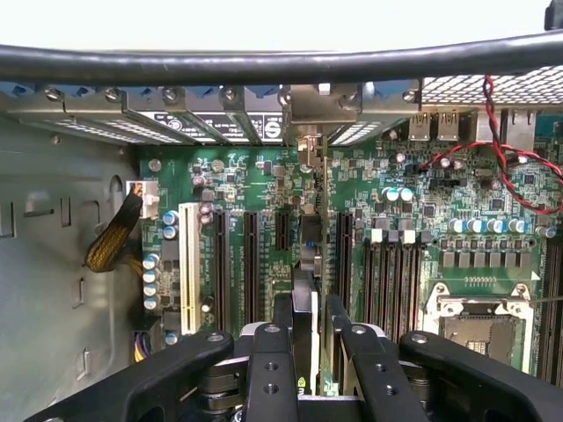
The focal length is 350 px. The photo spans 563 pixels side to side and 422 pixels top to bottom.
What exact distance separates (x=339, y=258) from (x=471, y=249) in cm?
9.0

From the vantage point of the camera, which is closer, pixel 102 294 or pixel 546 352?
pixel 102 294

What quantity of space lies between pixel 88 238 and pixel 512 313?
0.270m

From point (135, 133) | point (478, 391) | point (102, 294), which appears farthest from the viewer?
point (102, 294)

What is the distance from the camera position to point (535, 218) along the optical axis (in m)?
0.230

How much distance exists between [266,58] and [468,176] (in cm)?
20.0

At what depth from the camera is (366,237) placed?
0.231 m

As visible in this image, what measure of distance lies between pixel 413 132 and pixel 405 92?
0.333 feet

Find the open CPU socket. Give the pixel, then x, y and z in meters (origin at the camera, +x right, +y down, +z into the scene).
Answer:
(479, 325), at (0.136, 0.076, 0.235)

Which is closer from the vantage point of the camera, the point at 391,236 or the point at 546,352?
the point at 391,236

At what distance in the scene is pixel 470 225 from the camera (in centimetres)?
22.6

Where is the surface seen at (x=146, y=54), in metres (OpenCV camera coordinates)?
(-0.029, -0.035, 0.075)

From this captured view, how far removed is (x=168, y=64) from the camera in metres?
0.075

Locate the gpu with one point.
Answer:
(304,264)

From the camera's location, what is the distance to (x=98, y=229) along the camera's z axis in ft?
0.638

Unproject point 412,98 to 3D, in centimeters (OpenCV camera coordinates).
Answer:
(4.5, -4.0, 11.7)

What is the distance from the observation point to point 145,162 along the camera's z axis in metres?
0.229

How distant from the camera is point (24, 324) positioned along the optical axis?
139 millimetres

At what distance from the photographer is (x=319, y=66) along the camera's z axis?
75mm
